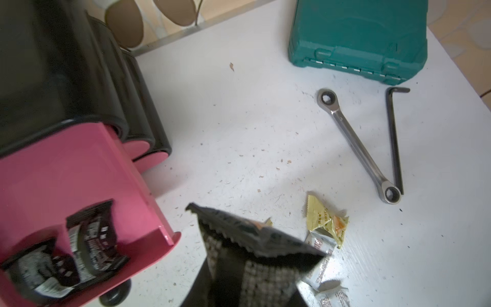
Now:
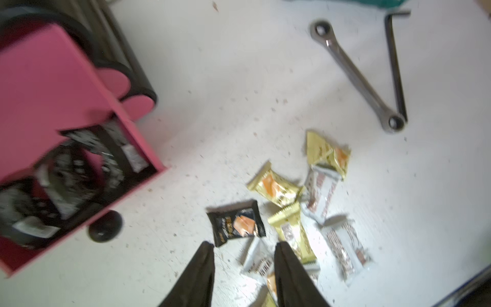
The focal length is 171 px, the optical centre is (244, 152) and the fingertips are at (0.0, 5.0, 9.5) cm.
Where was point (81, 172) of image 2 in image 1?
[104, 238]
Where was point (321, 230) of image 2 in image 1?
[316, 295]
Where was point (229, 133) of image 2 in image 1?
[234, 187]
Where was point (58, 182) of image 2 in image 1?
[84, 250]
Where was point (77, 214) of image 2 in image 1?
[93, 279]
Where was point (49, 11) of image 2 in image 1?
[96, 115]
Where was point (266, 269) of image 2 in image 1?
out of view
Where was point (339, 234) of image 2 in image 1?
[333, 302]
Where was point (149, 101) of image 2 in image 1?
[164, 154]
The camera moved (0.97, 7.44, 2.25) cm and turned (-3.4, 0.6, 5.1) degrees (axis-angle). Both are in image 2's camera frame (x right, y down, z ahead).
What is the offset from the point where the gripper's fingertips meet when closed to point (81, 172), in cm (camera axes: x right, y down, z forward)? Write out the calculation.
Same point in image 1: (104, 238)
Lens distortion: small
With the camera's turn undone = (104, 238) rotated by (3.4, -0.6, -5.1) degrees = (113, 238)
Parallax in y = 238 - 172 = 66 px
Pixels from centre = 238 - 152 = 86 px
Depth = (focal length * move down - pixels from centre * move ahead) / parallax = (171 * 7.44 - 86 * 2.25) / 66 = (1272.24 - 193.5) / 66 = 1078.74 / 66 = 16.3 cm
Right of the camera: about -15.6 cm
Down from the camera: about 1.7 cm
Offset = (right, down, depth) - fingertips = (-15.6, 1.7, 16.3) - (0.0, 5.0, 9.5) = (-15.6, -3.3, 6.8) cm
Between the fingers? no
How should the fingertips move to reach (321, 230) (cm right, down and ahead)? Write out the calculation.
Same point in image 1: (316, 295)
Lens distortion: small, but non-square pixels can throw off triangulation
Estimated depth: about 26.9 cm
Right of the camera: about 12.1 cm
Down from the camera: about 11.4 cm
Offset = (right, down, depth) - fingertips = (12.1, 11.4, 26.9) - (0.0, 5.0, 9.5) = (12.1, 6.4, 17.4) cm
Between the fingers? no
